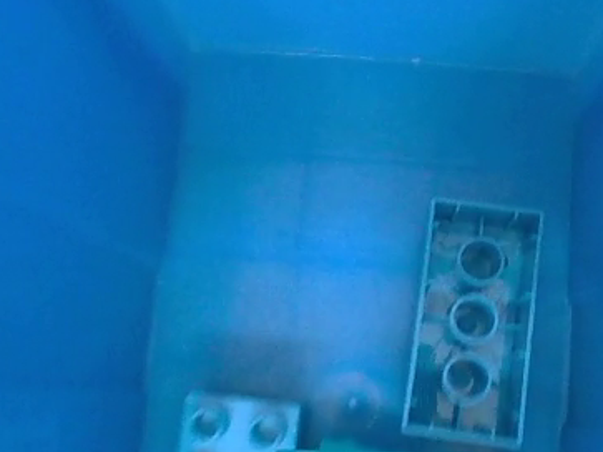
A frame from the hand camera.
[request] Range to the small pale brick at [235, 442] in centimeters? Leave out the unit.
[reply] 17.2
[request] So how far away from us is the long three-stud brick at [474, 316] in this picture in centimeters? Leave out the unit.
[reply] 17.4
[request] how far is it the long three-stud brick at [474, 316] to the spot at pixel [196, 52]
Measure in centimeters. Leave out the unit.
[reply] 11.6
